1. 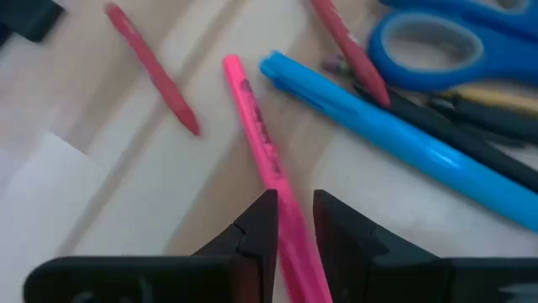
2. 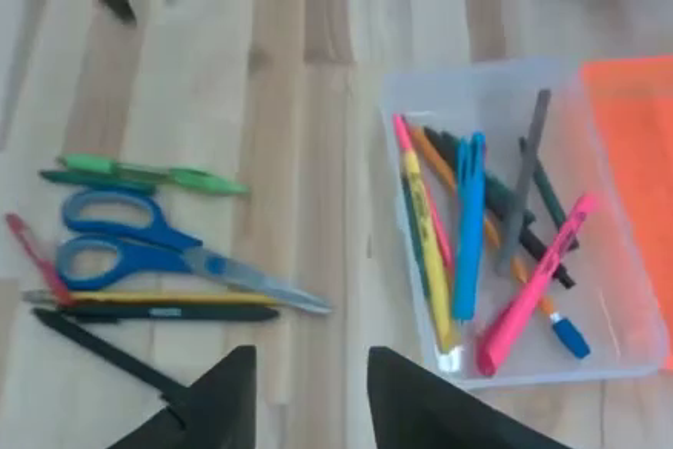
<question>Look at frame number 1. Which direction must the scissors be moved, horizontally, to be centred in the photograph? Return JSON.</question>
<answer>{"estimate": "left"}</answer>
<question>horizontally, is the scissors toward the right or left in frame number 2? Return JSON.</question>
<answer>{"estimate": "left"}</answer>
